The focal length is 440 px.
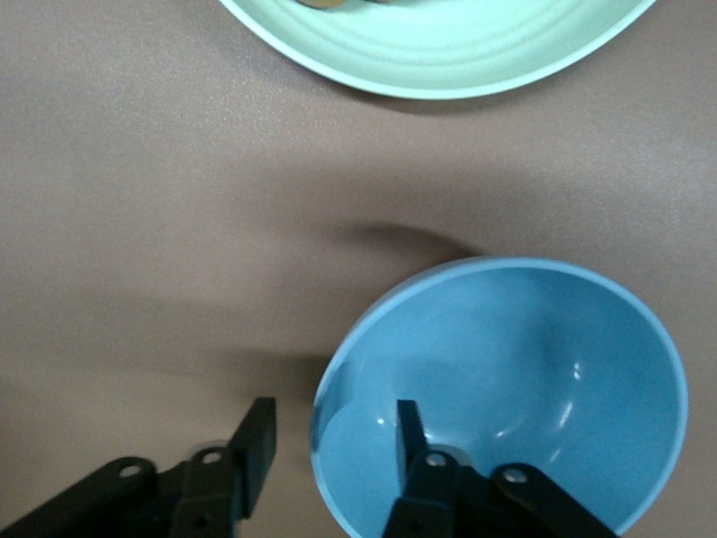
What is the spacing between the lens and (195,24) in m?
0.165

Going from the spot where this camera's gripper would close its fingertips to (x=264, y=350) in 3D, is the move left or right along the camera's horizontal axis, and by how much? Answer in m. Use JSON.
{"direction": "left", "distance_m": 0.035}

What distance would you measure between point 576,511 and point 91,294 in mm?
199

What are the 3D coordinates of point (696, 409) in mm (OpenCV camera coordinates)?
(169, 69, 218)

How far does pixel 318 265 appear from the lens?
19.2 cm

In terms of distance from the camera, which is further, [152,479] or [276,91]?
[276,91]

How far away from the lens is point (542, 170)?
18.3 centimetres

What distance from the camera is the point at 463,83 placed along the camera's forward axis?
0.152 m

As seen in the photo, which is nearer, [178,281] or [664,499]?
[178,281]

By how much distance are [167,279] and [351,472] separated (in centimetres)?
11.4

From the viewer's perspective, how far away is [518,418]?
204 millimetres

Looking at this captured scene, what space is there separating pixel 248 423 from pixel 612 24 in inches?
7.13

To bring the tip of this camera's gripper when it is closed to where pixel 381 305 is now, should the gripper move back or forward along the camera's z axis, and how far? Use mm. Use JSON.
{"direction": "back", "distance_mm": 25}

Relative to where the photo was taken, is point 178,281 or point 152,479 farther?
point 178,281

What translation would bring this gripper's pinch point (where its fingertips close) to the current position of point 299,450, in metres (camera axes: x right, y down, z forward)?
(-0.021, 0.026, 0.053)

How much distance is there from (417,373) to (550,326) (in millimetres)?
63

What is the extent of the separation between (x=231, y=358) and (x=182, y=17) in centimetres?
14.3

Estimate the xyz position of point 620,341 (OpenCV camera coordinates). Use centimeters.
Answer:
(9.8, 2.6, 16.4)

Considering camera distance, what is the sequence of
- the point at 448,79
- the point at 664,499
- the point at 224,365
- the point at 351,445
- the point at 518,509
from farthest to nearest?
1. the point at 664,499
2. the point at 224,365
3. the point at 351,445
4. the point at 448,79
5. the point at 518,509

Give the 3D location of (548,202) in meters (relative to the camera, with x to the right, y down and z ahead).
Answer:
(0.081, -0.031, 0.187)

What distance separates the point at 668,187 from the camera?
0.187m

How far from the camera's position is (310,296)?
0.641 feet

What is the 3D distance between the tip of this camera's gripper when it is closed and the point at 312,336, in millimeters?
51

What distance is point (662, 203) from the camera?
0.619 feet

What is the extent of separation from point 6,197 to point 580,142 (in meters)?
0.242

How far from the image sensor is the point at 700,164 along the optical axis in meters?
0.185

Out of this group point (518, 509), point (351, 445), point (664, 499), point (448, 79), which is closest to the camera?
point (518, 509)
